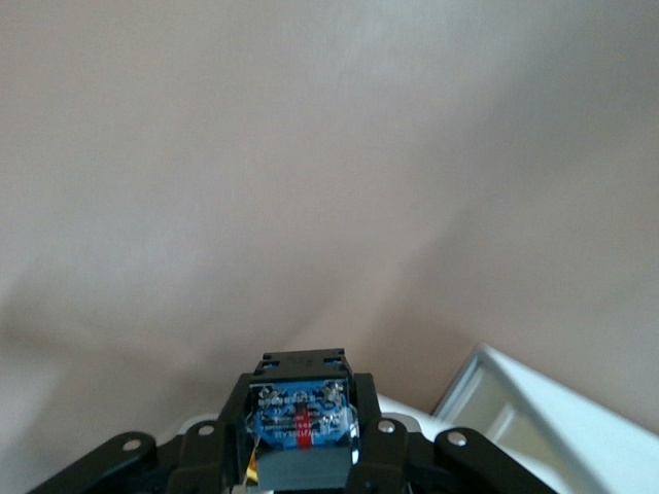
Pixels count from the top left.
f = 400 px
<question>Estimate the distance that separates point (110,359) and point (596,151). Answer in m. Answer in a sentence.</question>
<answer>Between point (110,359) and point (596,151), the distance is 0.485 m.</answer>
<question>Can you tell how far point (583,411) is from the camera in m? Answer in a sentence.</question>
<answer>From the lens, point (583,411) is about 0.343 m away.</answer>
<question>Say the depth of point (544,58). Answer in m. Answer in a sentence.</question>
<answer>The camera sees point (544,58) at a depth of 0.330 m.</answer>
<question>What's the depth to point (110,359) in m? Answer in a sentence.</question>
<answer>Measured from the camera, point (110,359) is 0.377 m away.</answer>
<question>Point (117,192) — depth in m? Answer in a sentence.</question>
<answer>Seen from the camera, point (117,192) lies at a depth of 0.344 m.</answer>
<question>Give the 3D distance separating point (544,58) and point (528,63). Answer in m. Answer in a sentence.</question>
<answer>The actual distance between point (544,58) and point (528,63) is close to 0.013 m.</answer>
